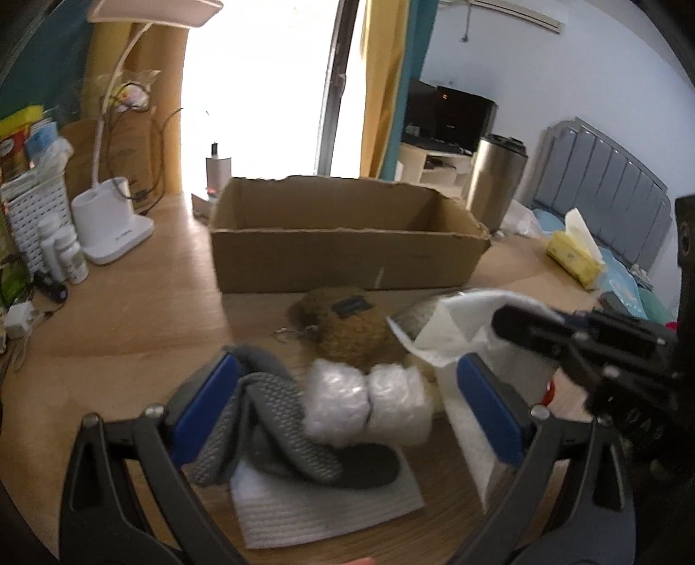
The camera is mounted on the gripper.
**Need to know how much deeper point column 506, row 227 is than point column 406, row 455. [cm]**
28.0

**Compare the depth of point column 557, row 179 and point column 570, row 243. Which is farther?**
point column 557, row 179

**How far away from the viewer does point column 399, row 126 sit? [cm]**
101.5

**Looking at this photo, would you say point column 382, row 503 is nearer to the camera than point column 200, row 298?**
yes

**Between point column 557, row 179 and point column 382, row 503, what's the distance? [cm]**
227.2

